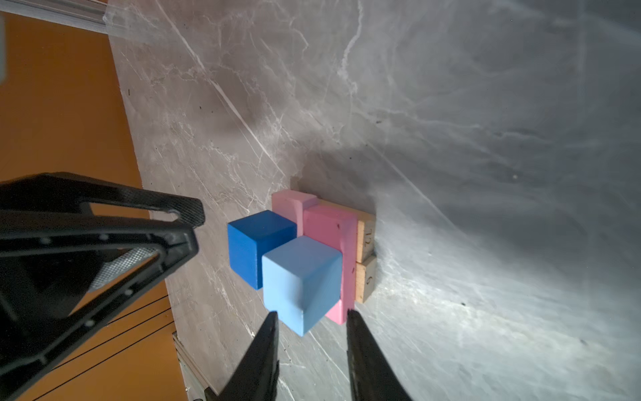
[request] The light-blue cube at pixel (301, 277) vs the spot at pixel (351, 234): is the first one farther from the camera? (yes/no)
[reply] no
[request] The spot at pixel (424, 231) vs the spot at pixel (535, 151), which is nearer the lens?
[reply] spot at pixel (535, 151)
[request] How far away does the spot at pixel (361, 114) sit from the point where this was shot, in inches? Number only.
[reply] 5.1
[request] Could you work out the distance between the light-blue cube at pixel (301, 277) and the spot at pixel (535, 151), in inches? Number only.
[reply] 4.0
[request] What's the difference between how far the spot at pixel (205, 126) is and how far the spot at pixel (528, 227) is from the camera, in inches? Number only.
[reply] 6.6
